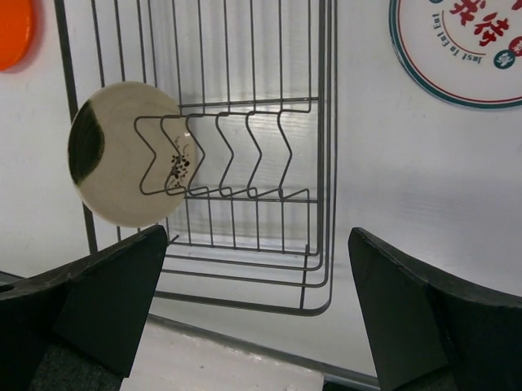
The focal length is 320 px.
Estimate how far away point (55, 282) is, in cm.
8.1
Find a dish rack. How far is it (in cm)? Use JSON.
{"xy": [247, 68], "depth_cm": 36.0}
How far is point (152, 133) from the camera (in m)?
0.359
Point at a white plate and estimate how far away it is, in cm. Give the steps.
Position in the image: (122, 178)
Edge pixels: (104, 87), (156, 221)
Size in the image = sqrt((156 - 104)^2 + (221 - 87)^2) = 144 px
Real size ≈ 15.1 cm
Distance = focal length * real size / size in the image = 320 * 15.1 / 144 = 33.6 cm
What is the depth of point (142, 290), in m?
0.124
